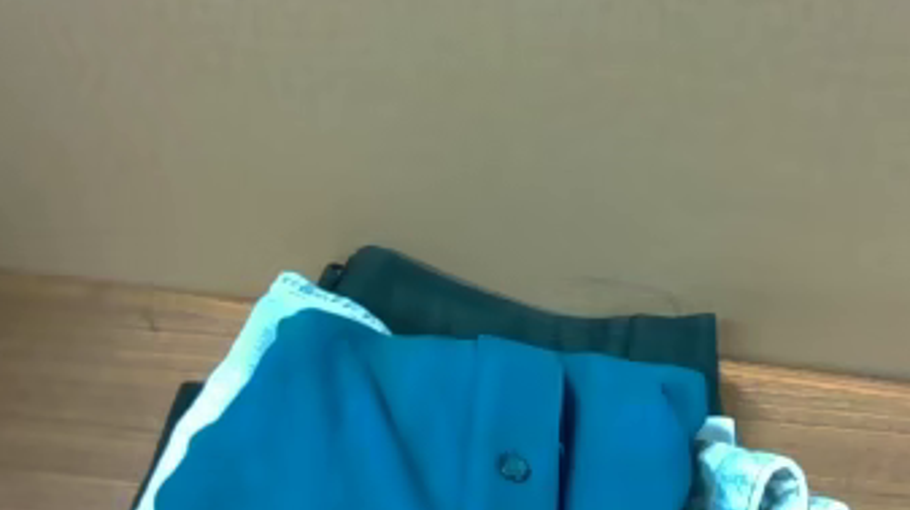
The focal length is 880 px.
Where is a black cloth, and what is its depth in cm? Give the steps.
Location: (419, 300)
Endpoints: (329, 267), (716, 365)
Apparent size = √((716 − 329)² + (365 − 267)²) = 399 px
Real size ≈ 21.1 cm
Depth = focal length × real size ÷ apparent size = 880 × 21.1 ÷ 399 = 46.5 cm
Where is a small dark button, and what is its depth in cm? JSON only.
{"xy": [517, 468], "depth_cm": 32.5}
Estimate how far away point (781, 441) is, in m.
0.462
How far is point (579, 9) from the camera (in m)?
0.350
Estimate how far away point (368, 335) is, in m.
0.370
